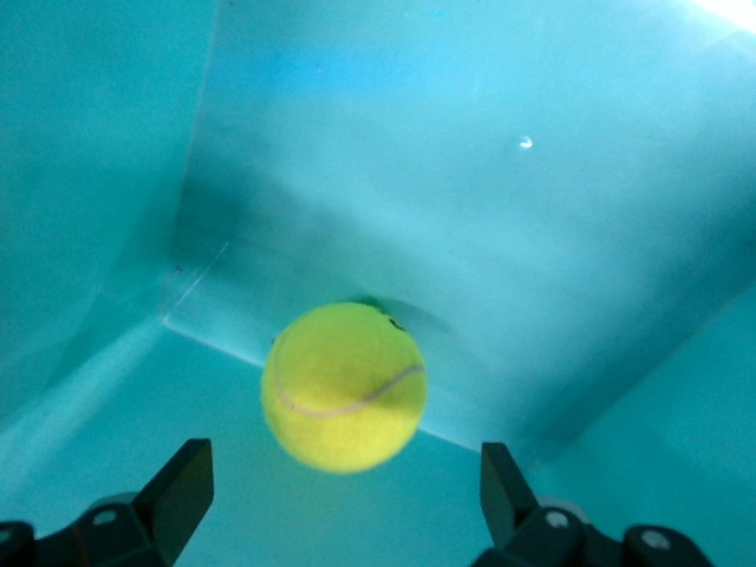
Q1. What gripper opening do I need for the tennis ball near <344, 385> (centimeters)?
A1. 6.6

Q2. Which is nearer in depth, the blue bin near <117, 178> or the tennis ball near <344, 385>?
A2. blue bin

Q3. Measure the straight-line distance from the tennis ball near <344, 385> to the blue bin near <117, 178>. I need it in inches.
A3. 4.0

